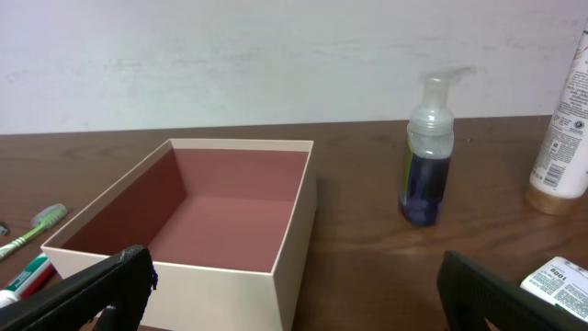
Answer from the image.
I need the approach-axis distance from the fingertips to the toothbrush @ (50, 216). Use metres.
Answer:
About 0.248 m.
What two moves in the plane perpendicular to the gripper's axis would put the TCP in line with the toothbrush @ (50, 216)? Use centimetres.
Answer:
31.7 cm to the left; 15.1 cm down.
